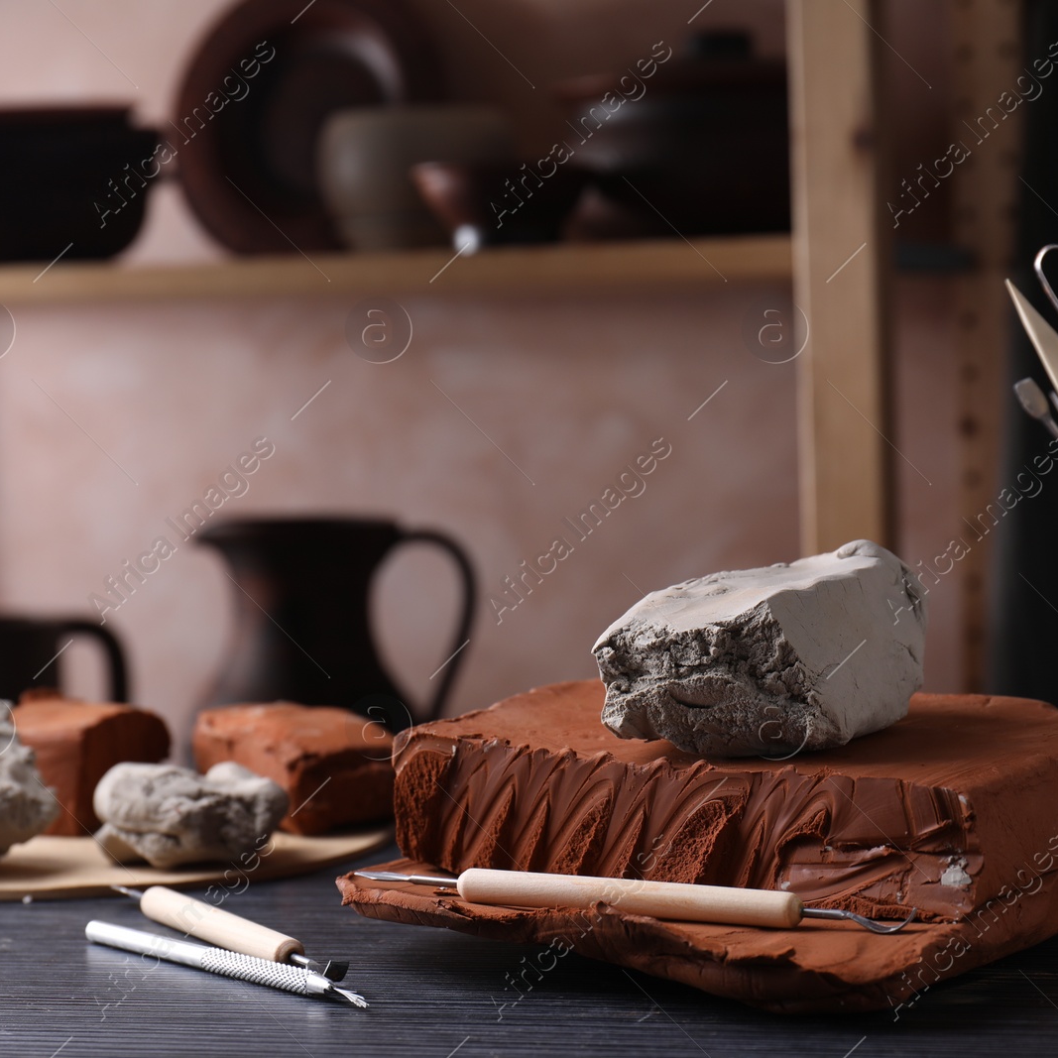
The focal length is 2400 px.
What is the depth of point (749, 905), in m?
0.777
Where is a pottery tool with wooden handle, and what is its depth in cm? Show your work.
Pixel: (637, 896)
Edges: (355, 873), (912, 920)
Size in pixels = √((912 − 355)² + (920 − 873)²) = 559 px
True size ≈ 18.3 cm
Distance from the camera = focal length × true size ÷ size in pixels = 2400 × 18.3 ÷ 559 = 78.6 cm
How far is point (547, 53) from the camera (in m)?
1.378
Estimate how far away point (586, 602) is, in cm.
141.8
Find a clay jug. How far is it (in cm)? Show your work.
Pixel: (320, 616)
Edges: (196, 536), (454, 679)
Size in pixels = √((454 − 196)² + (679 − 536)²) = 295 px
True size ≈ 14.4 cm
Distance from the camera = focal length × true size ÷ size in pixels = 2400 × 14.4 ÷ 295 = 117.2 cm
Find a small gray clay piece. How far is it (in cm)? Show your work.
Pixel: (767, 655)
Edges: (606, 687), (923, 624)
Size in pixels = √((923 − 606)² + (687 − 624)²) = 323 px
True size ≈ 11.0 cm
Distance from the camera = focal length × true size ÷ size in pixels = 2400 × 11.0 ÷ 323 = 81.7 cm
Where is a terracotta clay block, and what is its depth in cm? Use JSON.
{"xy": [771, 827], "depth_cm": 80.1}
